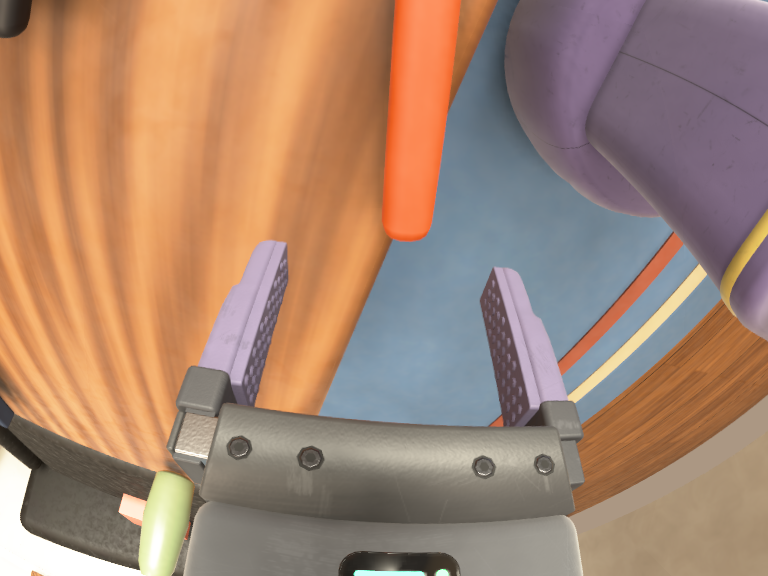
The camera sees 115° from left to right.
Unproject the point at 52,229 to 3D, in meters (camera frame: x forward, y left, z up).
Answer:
(0.204, 0.242, 0.043)

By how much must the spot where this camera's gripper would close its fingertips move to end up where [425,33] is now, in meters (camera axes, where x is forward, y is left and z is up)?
(-0.012, -0.013, 0.088)

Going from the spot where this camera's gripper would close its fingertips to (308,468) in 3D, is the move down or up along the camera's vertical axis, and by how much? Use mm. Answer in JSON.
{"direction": "down", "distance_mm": 36}

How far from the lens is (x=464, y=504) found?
5.8 cm

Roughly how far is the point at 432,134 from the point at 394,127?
0.052 ft

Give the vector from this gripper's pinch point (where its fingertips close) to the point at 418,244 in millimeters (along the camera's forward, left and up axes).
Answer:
(651, -69, 84)

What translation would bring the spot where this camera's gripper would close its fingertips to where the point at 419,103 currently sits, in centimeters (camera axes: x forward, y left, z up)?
(0.8, -1.2, 6.7)

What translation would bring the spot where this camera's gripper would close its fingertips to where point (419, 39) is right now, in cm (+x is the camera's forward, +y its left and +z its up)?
(-1.0, -1.1, 8.6)

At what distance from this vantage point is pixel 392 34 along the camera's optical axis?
0.14 metres

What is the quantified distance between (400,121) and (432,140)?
0.02 m

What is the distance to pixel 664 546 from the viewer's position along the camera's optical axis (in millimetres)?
2674

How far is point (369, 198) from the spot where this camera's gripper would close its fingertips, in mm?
79

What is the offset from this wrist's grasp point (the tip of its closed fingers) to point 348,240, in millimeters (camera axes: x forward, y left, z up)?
(86, 22, 22)

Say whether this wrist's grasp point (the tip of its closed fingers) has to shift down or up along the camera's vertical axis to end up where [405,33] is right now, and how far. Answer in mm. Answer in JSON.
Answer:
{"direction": "up", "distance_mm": 89}

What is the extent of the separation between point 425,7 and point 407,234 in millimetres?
103

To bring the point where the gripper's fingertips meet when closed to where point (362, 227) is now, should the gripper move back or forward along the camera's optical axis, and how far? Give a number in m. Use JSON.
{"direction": "forward", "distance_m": 0.080}

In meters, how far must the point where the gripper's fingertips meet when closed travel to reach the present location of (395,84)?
0.07

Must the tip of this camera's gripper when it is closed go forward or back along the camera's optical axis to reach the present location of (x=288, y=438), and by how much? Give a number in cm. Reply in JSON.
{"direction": "back", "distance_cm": 6.7}

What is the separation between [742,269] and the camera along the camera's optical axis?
18.1cm

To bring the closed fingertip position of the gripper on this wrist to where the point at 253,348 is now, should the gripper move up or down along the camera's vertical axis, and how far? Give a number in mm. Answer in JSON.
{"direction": "down", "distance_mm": 21}
